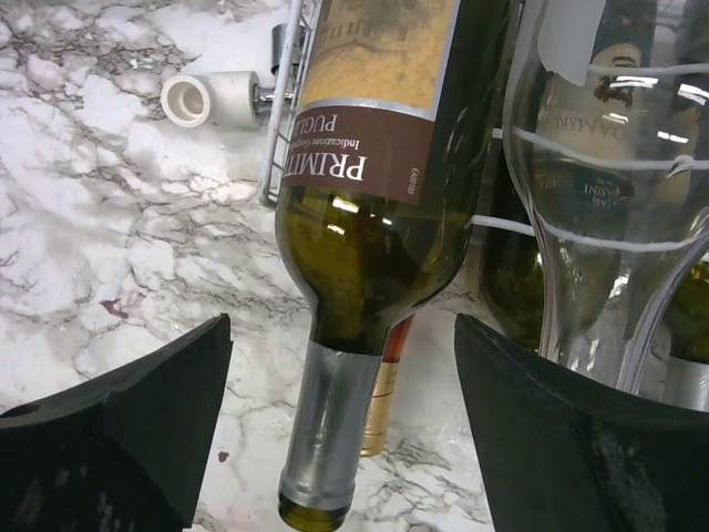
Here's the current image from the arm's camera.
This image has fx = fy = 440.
What camera-frame translation would place the green wine bottle located at (384, 160) exactly where the white fitting located at (217, 99) is (left/right, up/down, forward/back)?

Left by 102 mm, then up by 81 mm, then forward by 158 mm

If the green wine bottle located at (384, 160) stays put, does the gold cap located at (380, 407) need a nudge closer to the camera or farther from the camera to meet it?

Closer

If the robot picked up the white fitting located at (217, 99) and carried it over to the gold cap located at (380, 407), would it move up or down in the image?

Down

